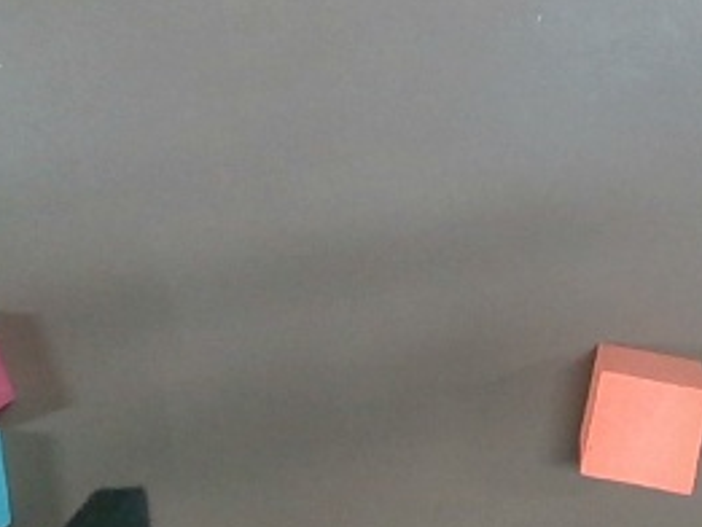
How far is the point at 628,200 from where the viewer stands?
598 millimetres

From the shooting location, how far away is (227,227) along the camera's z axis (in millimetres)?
655

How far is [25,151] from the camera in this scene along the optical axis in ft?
2.21

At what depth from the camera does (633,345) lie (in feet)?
2.01

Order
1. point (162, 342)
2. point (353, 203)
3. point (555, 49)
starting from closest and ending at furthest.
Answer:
1. point (555, 49)
2. point (353, 203)
3. point (162, 342)

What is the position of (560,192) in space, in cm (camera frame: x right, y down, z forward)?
(12.3, -4.2, 60.6)

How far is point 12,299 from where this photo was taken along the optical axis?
69.3cm

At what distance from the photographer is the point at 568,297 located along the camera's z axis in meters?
0.62

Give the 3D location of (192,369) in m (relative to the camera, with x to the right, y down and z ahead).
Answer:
(-0.094, 0.062, 0.676)

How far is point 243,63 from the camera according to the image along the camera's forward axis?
634 mm

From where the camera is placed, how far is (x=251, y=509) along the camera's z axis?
0.68 meters

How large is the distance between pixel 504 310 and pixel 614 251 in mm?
75

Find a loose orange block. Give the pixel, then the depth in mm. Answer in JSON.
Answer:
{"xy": [646, 423], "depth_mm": 562}

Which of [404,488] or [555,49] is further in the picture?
[404,488]

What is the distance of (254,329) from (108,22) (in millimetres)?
205

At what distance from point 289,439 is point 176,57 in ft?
0.79

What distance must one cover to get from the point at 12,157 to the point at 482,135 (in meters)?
0.29

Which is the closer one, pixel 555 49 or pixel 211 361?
pixel 555 49
